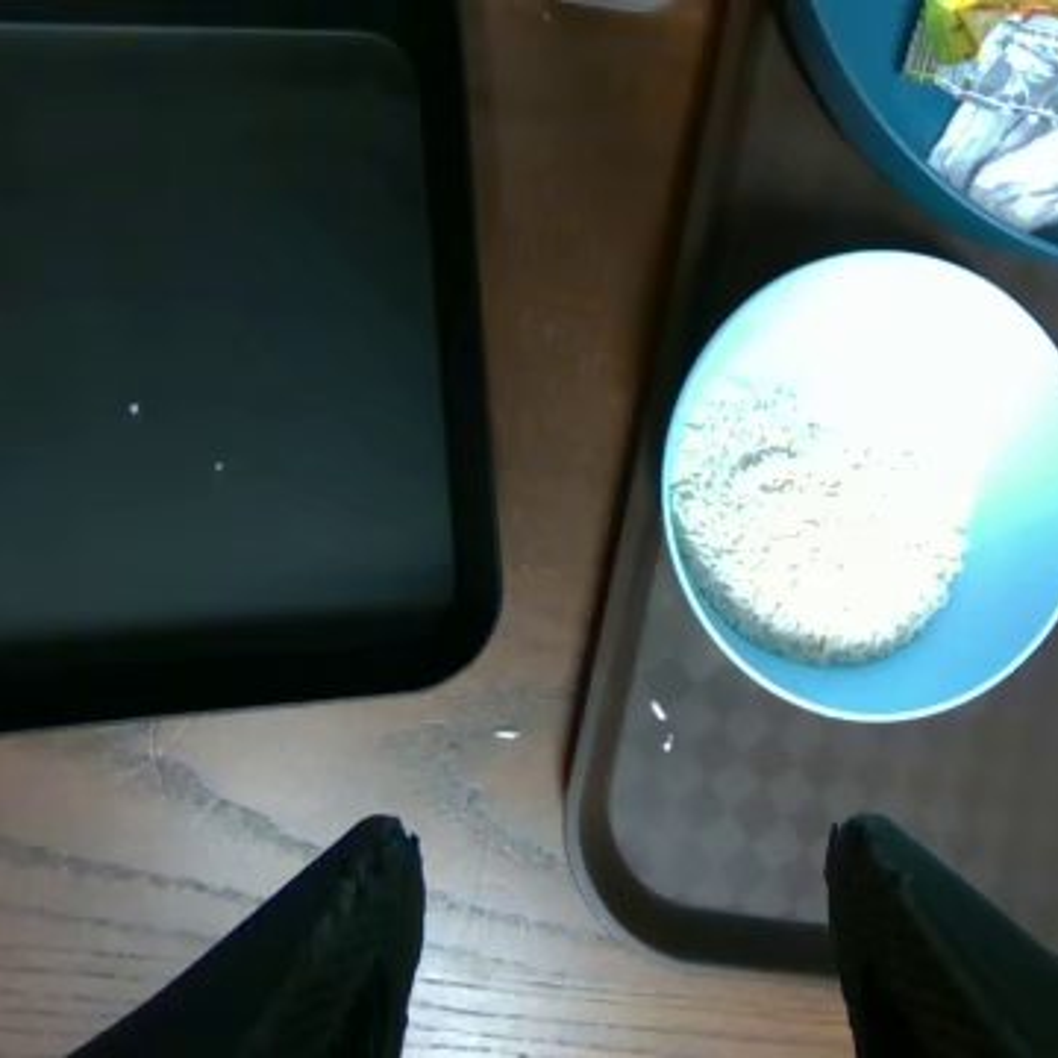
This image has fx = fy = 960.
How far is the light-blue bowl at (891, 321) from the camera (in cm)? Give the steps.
Real size ≈ 11.9 cm
Opposite edges: (880, 254), (880, 721)
Apparent size = 721 - 254 = 467 px
Depth = focal length × real size / apparent size = 960 × 11.9 / 467 = 24.5 cm
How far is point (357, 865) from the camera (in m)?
0.079
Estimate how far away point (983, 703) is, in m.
0.299
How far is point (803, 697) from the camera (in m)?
0.240
